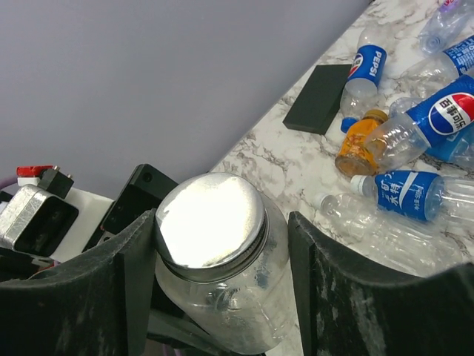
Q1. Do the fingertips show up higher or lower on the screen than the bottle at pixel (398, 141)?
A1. lower

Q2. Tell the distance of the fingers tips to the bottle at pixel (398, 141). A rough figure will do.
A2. ~13 in

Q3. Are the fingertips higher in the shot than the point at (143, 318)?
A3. yes

